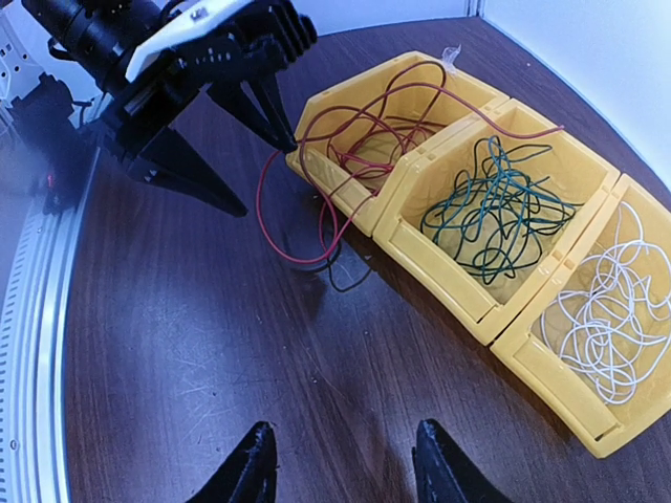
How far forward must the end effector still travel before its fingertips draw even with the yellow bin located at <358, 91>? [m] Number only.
0.289
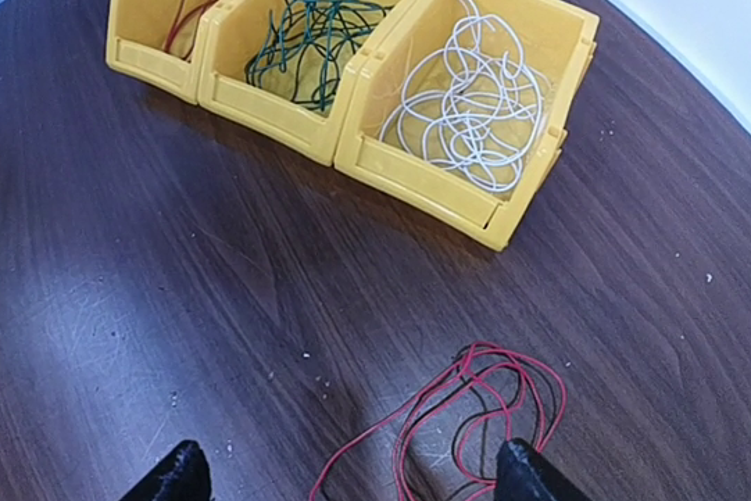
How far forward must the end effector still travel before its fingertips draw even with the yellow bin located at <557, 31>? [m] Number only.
0.265
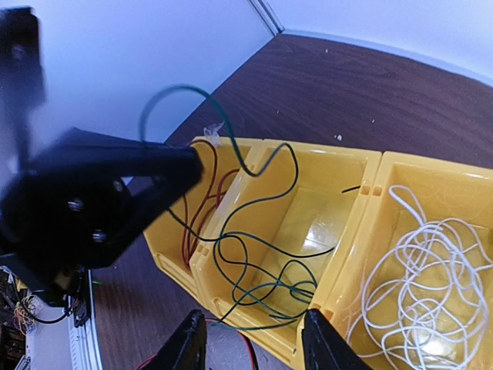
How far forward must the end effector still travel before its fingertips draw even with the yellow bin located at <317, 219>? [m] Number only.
0.167
